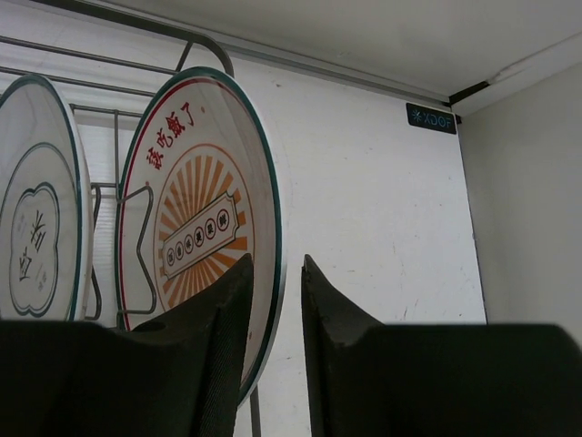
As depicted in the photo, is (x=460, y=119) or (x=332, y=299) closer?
(x=332, y=299)

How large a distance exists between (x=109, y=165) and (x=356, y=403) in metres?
0.307

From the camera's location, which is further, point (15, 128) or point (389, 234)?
point (389, 234)

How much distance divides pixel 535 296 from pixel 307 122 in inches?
16.92

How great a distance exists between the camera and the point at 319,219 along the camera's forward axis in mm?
398

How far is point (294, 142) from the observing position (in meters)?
0.397

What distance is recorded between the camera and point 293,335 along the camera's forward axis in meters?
0.360

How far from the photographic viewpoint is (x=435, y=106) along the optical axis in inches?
21.56

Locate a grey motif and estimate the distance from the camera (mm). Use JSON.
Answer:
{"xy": [41, 237], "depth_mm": 183}

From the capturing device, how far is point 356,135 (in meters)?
0.447

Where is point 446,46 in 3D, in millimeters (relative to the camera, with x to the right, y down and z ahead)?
(191, -218, 435)

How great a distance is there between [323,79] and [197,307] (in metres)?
0.401

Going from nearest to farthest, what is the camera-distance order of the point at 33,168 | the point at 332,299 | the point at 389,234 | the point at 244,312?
the point at 332,299
the point at 244,312
the point at 33,168
the point at 389,234

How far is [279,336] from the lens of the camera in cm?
35.4

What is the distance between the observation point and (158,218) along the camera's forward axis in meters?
0.249

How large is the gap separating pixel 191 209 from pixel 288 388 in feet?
0.729

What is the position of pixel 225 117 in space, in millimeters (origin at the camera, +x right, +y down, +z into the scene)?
(-34, -54, 183)

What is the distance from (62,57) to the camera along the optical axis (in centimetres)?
29.2
